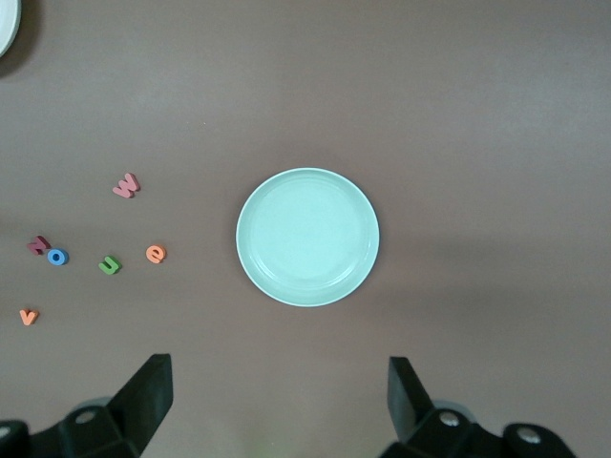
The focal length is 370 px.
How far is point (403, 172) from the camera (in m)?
0.52
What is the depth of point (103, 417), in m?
0.10
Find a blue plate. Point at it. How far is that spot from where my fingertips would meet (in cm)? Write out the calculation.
Where the fingertips would meet: at (283, 364), depth ≈ 16.4 cm
Blue plate: at (308, 231), depth ≈ 53.0 cm
Forward = object depth - fingertip depth = 53.0 - 16.4 = 36.6 cm
Right of the fingertips ≈ 1.2 cm
Down from the fingertips ≈ -5.9 cm
Straight-line distance = sqrt(forward^2 + right^2 + down^2) = sqrt(36.6^2 + 1.2^2 + (-5.9)^2) = 37.1 cm
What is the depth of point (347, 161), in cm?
51.3
